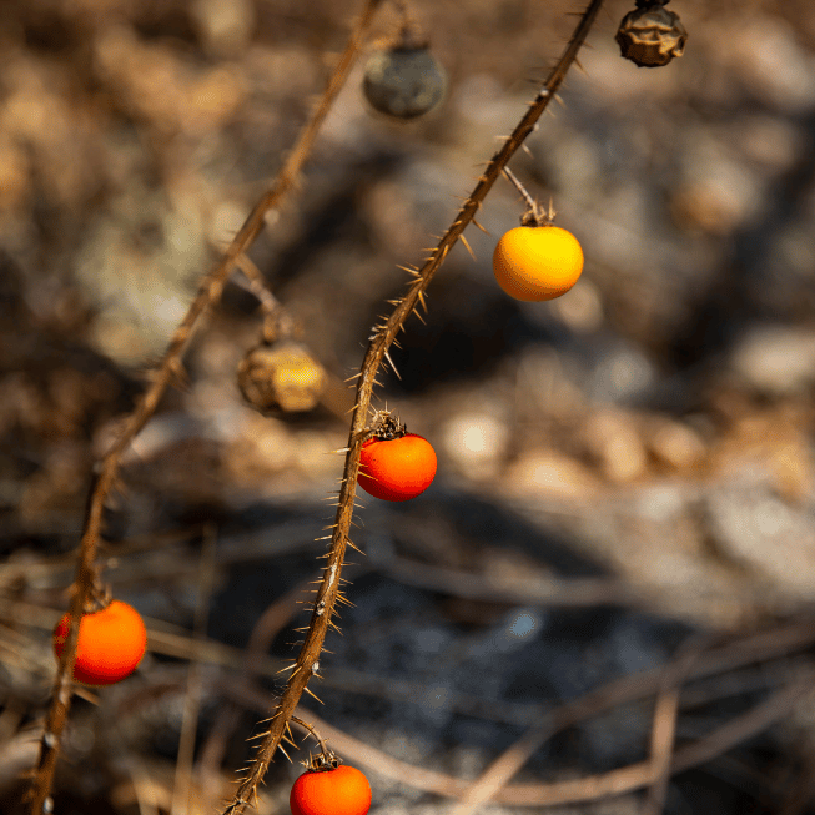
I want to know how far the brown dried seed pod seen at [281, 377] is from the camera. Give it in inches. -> around 6.6 inches
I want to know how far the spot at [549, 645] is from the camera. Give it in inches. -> around 10.4 inches
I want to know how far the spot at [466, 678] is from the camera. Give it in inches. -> around 9.9 inches
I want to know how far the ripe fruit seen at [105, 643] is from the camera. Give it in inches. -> around 6.0 inches
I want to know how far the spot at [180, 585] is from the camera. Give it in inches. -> around 10.5 inches
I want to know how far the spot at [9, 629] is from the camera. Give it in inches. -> around 9.8 inches
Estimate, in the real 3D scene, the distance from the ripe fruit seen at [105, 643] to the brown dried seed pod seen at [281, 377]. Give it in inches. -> around 2.0 inches
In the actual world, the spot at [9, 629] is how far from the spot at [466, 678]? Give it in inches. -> around 4.5 inches
